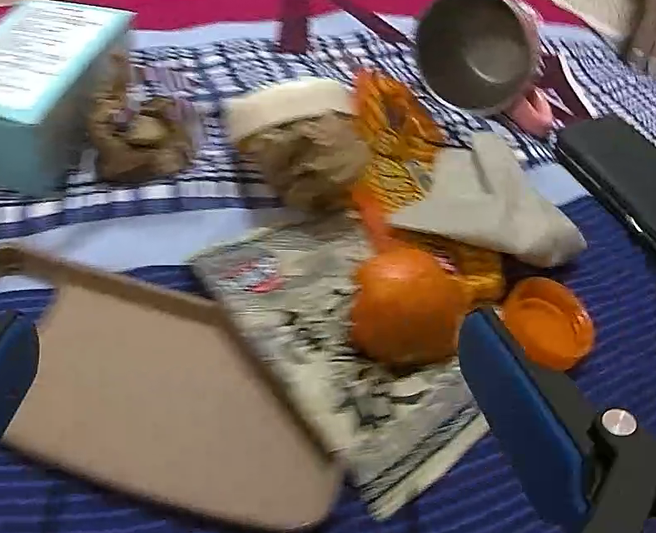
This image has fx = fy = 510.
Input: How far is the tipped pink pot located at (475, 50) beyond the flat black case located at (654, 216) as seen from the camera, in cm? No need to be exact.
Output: Just about 4 cm.
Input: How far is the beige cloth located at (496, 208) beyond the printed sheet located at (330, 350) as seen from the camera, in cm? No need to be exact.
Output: Just about 4 cm.
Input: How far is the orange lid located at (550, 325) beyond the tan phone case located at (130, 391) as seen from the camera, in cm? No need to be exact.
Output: Just about 4 cm.
